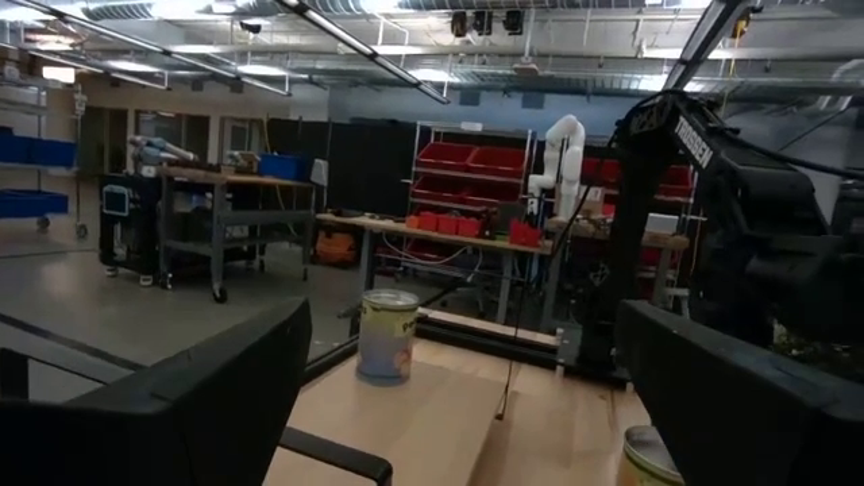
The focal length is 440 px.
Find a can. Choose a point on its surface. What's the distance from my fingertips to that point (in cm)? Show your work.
Where the fingertips would meet: at (475, 323), depth ≈ 11.0 cm
Can: at (388, 309), depth ≈ 49.3 cm
Ahead = object depth - fingertip depth = 49.3 - 11.0 = 38.3 cm
Right of the fingertips ≈ -6.3 cm
Down from the fingertips ≈ 5.2 cm
Straight-line distance = sqrt(ahead^2 + right^2 + down^2) = sqrt(38.3^2 + (-6.3)^2 + 5.2^2) = 39.2 cm
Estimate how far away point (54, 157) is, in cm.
449.5
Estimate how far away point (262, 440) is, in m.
0.08
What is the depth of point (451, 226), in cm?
335.8
